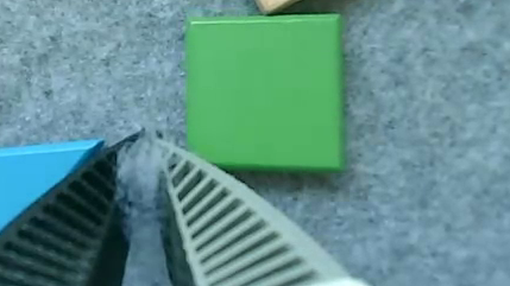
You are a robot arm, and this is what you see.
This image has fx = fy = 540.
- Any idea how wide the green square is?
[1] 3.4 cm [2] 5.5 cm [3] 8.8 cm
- [1]
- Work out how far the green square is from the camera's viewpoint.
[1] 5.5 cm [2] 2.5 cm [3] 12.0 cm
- [3]
